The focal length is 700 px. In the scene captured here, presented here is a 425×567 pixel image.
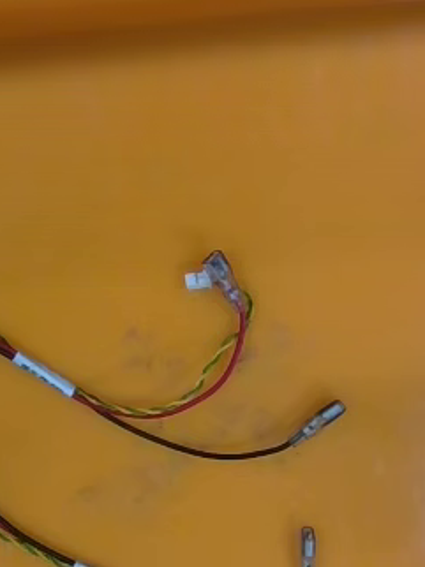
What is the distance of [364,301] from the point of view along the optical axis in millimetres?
236

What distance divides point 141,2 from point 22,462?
0.16 metres

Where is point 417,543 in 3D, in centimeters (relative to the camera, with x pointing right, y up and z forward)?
(7.5, -9.6, 26.5)

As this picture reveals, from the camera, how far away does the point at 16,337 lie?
0.755 feet

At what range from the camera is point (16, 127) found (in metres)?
0.21

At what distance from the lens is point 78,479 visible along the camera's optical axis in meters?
0.25

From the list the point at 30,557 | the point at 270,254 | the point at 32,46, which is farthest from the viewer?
the point at 30,557

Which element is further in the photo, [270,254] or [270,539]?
[270,539]

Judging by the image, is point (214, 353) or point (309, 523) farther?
point (309, 523)

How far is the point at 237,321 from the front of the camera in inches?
9.22

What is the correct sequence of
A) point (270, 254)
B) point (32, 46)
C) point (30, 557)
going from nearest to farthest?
point (32, 46)
point (270, 254)
point (30, 557)

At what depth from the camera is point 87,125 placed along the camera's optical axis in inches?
8.36

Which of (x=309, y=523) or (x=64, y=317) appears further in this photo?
(x=309, y=523)

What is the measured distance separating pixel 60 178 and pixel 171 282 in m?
0.05

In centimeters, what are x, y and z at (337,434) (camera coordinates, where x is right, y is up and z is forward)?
(4.3, -5.3, 24.9)

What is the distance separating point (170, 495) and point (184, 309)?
0.07m

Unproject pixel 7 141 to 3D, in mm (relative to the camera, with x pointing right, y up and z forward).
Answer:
(-64, 44, 212)

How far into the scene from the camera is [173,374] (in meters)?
0.24

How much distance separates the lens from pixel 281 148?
21.9cm

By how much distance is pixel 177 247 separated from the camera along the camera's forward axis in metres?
0.23

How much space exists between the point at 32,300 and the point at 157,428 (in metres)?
0.06

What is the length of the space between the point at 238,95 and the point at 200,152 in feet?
0.07
